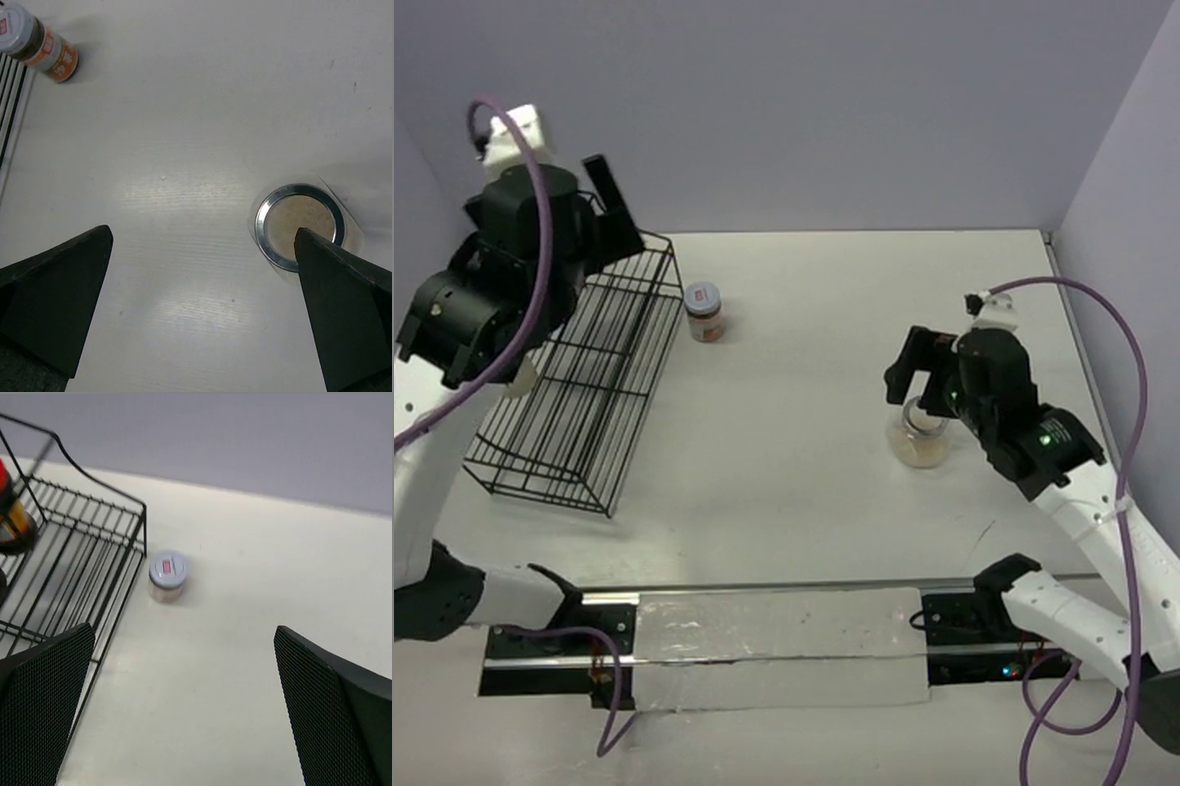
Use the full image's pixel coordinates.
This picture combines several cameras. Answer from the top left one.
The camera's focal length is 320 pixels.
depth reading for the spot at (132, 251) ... 40.8 cm
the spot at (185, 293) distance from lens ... 37.6 cm
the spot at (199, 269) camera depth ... 37.3 cm
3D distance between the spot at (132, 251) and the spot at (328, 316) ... 33.0 cm
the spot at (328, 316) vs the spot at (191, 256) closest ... the spot at (328, 316)
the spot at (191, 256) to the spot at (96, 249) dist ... 24.9 cm
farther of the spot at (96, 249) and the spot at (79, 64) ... the spot at (79, 64)
